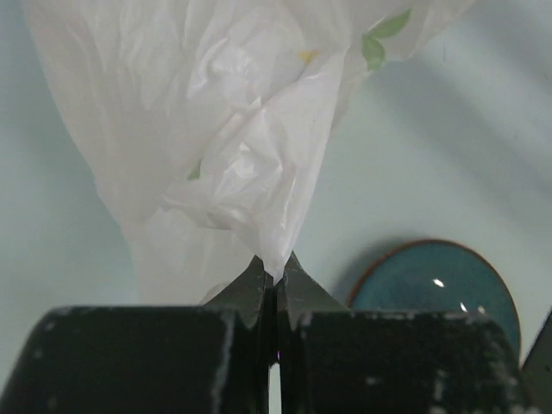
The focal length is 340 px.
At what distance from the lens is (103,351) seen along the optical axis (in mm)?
32

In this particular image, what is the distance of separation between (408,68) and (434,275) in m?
0.241

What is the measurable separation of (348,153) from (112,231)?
0.251 meters

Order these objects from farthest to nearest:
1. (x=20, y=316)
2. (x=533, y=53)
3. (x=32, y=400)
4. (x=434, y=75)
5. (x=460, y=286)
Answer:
(x=533, y=53), (x=434, y=75), (x=460, y=286), (x=20, y=316), (x=32, y=400)

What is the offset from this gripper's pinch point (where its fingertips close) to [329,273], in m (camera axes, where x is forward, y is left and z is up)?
(0.201, -0.054, -0.051)

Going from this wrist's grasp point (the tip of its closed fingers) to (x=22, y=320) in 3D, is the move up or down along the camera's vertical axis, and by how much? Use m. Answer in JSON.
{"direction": "down", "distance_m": 0.080}

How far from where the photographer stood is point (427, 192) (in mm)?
387

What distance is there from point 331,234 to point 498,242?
21.5 cm

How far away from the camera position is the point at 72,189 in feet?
0.999

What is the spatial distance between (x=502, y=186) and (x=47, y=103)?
1.663 ft

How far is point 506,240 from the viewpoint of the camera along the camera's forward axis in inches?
15.98

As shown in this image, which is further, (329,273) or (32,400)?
(329,273)

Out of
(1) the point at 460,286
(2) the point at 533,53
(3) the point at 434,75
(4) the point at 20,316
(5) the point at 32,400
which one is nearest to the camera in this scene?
(5) the point at 32,400

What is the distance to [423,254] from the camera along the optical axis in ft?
1.156

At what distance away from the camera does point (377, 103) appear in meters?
0.383

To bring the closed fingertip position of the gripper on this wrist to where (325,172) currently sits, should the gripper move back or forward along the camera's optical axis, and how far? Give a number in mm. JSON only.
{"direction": "forward", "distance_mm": 212}

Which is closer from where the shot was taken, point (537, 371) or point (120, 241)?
point (120, 241)

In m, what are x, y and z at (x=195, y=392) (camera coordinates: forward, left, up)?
(0.030, 0.007, -0.016)

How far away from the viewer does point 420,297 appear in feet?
1.160

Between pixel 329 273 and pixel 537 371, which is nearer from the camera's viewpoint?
pixel 329 273

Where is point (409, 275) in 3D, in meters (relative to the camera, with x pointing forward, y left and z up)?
(0.349, -0.135, -0.071)

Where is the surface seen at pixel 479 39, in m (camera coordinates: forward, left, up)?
(0.427, -0.256, 0.215)

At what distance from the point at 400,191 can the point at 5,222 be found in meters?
0.387

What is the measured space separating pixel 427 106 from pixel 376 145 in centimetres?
8.6

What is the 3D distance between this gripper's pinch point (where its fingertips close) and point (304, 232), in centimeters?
20.1

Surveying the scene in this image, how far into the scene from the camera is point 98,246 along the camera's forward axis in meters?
0.304

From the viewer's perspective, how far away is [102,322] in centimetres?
3.4
